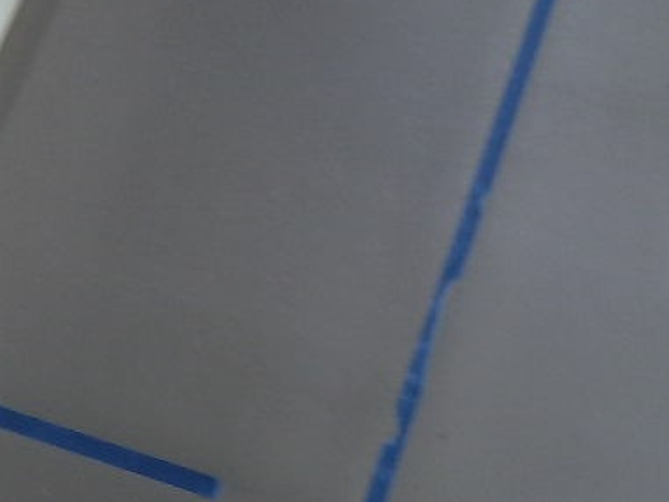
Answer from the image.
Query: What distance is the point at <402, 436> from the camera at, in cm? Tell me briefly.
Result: 38.6 centimeters or so.
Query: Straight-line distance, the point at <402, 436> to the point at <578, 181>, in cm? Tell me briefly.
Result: About 15.7 centimeters apart.
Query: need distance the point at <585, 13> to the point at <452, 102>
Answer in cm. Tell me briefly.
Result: Around 8.8 centimeters, point to point.
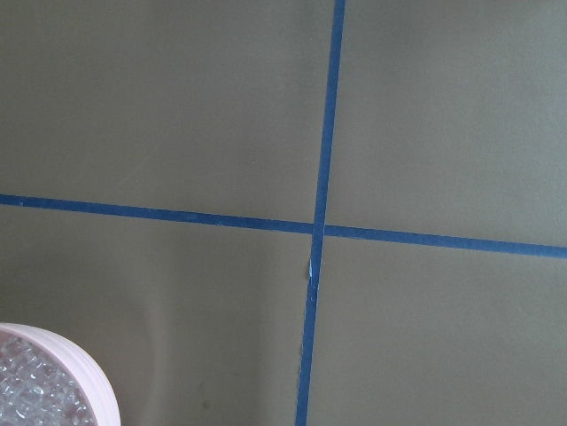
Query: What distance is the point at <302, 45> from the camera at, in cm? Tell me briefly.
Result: 39.9 centimeters or so.
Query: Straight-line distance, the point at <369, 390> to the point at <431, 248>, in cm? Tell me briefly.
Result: About 14.0 centimeters apart.
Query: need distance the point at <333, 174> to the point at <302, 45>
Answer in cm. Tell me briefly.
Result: Around 13.0 centimeters, point to point.
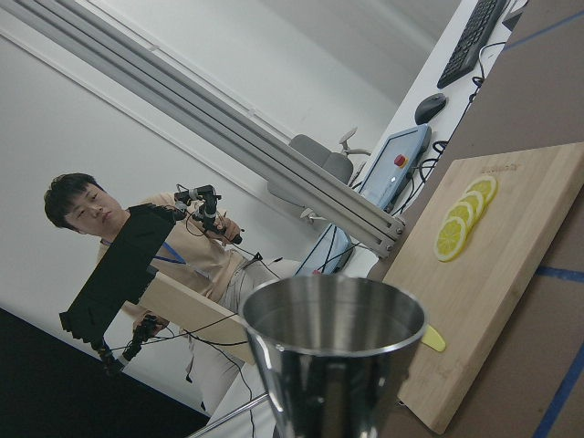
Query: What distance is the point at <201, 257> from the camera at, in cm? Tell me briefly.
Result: 172.9 centimeters or so.
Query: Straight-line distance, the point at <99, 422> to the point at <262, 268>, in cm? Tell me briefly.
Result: About 150.3 centimeters apart.
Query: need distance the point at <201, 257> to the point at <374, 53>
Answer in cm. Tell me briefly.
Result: Around 190.3 centimeters, point to point.
